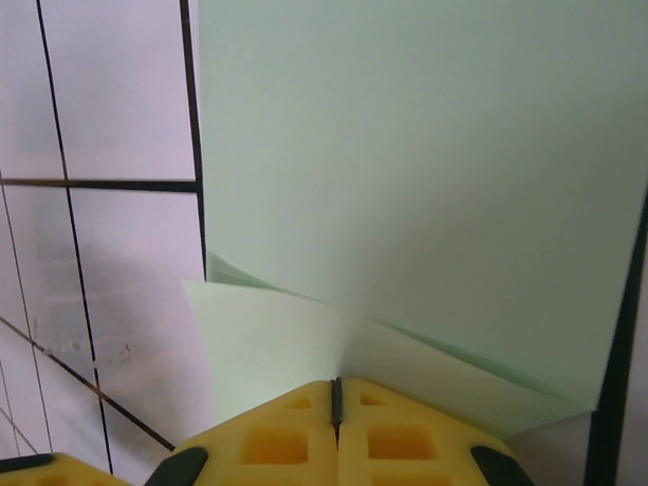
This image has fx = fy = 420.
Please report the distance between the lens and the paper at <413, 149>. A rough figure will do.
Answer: 7 cm
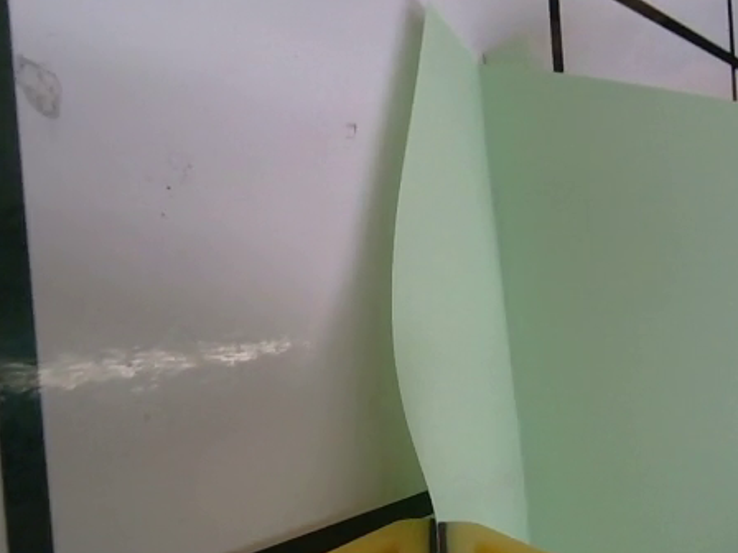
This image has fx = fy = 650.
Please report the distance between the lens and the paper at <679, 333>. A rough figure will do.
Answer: 10 cm
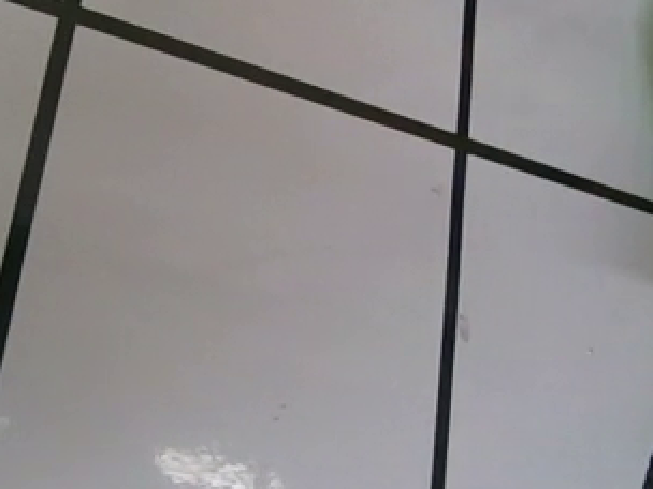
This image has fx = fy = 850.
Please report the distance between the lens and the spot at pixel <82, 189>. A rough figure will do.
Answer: 16 cm
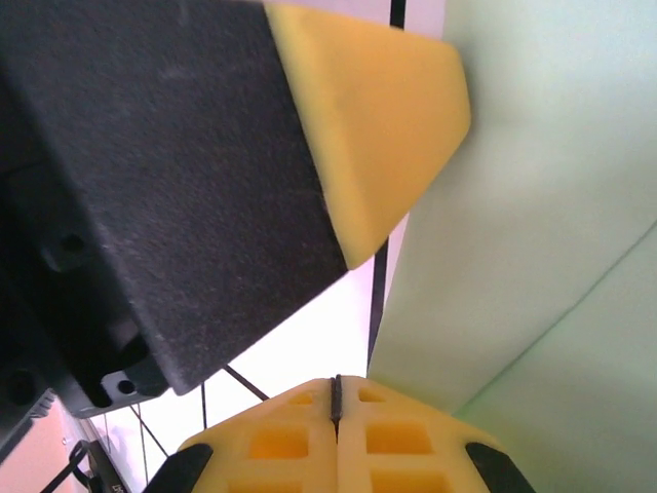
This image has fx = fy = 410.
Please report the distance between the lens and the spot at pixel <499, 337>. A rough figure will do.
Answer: 8 cm
